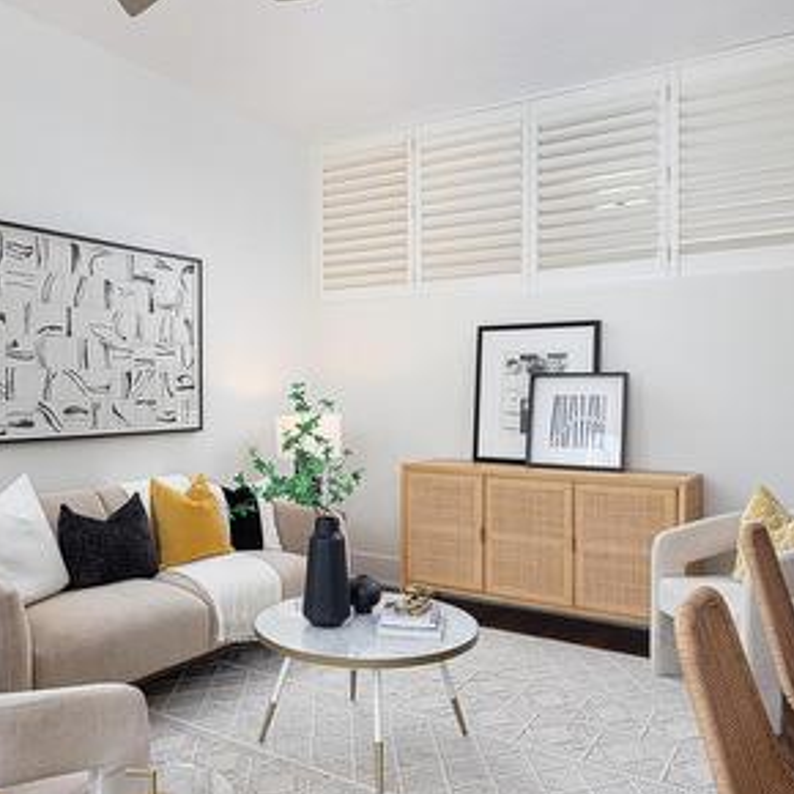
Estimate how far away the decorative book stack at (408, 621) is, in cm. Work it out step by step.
Opposite edges: (376, 623), (444, 620)
Physical span ~ 23.1 cm
Span in the image = sqrt((444 - 376)**2 + (623 - 620)**2) = 68 px
Focal length ~ 800 px
Distance = focal length * physical span / span in the image = 800 * 23.1 / 68 = 271.8 cm
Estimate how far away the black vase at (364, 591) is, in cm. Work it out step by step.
Opposite edges: (366, 574), (366, 614)
Physical span ~ 14.7 cm
Span in the image = 614 - 574 = 40 px
Distance = focal length * physical span / span in the image = 800 * 14.7 / 40 = 294.0 cm
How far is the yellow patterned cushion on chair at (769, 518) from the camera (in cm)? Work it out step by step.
Opposite edges: (747, 501), (790, 528)
Physical span ~ 21.7 cm
Span in the image = sqrt((790 - 747)**2 + (528 - 501)**2) = 51 px
Distance = focal length * physical span / span in the image = 800 * 21.7 / 51 = 340.4 cm
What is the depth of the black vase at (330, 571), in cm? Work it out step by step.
Opposite edges: (327, 514), (326, 628)
Physical span ~ 39.4 cm
Span in the image = sqrt((327 - 326)**2 + (628 - 514)**2) = 114 px
Distance = focal length * physical span / span in the image = 800 * 39.4 / 114 = 276.5 cm
